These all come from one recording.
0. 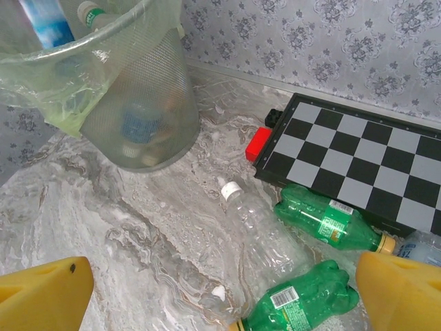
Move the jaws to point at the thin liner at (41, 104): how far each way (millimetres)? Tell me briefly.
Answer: Move the gripper 221 mm to the left and 1 mm up.
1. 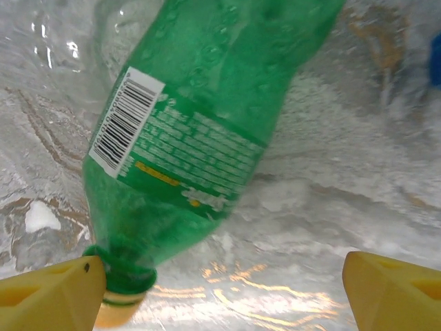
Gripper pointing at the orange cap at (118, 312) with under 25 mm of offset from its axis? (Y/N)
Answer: N
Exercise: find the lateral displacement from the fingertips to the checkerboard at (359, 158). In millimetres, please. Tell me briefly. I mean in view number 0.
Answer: 216 mm to the right, roughly.
